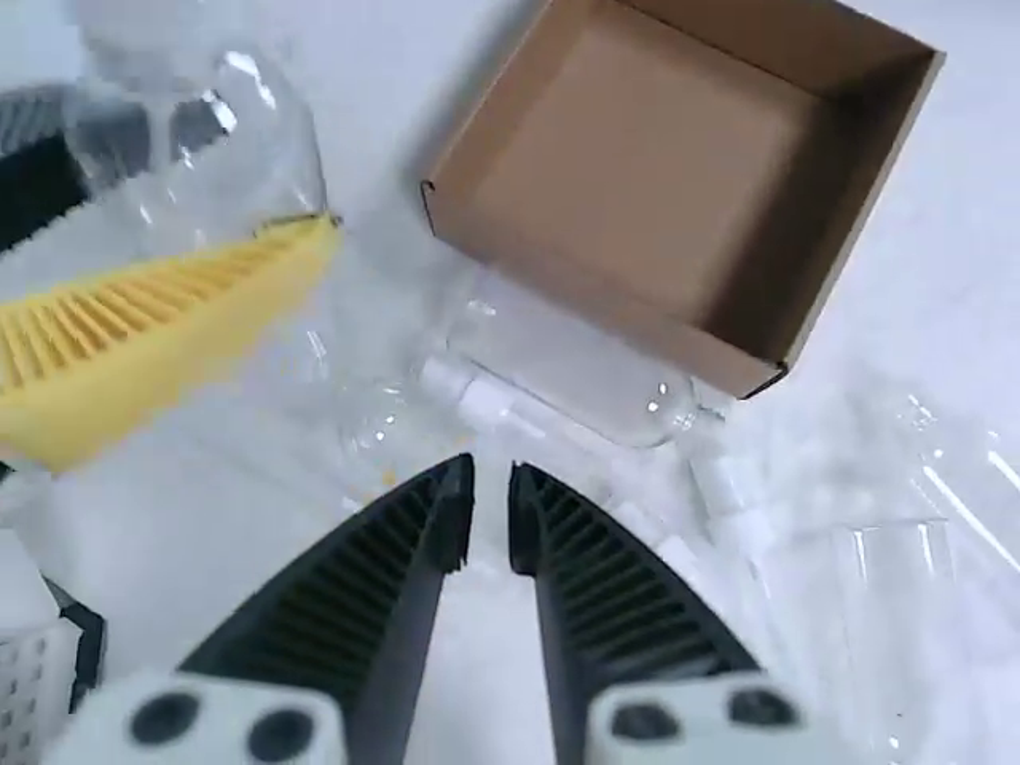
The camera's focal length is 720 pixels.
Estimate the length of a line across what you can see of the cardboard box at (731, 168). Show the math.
Actual size: about 16.0 cm
Edge pixels: (514, 53), (856, 234)
Size in the image = sqrt((856 - 514)^2 + (234 - 53)^2) = 387 px
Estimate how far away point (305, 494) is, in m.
0.30
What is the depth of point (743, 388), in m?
0.30
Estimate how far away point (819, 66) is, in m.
0.33
